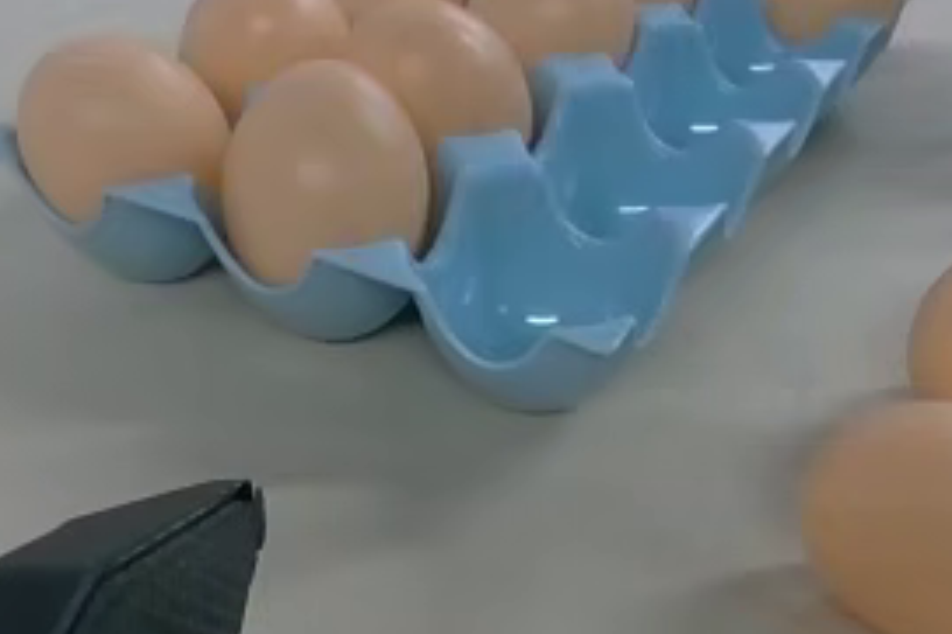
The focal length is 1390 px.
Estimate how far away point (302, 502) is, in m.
0.236
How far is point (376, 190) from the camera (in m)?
0.251
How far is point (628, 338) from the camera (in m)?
0.240
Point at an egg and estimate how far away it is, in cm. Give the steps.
Location: (117, 113)
Edge pixels: (18, 144), (216, 98)
Span in pixels = sqrt((216 - 18)^2 + (144 - 98)^2) = 203 px
Actual span ≈ 3.8 cm
Distance from the camera = focal length * actual span / span in pixels = 1390 * 3.8 / 203 = 26.0 cm
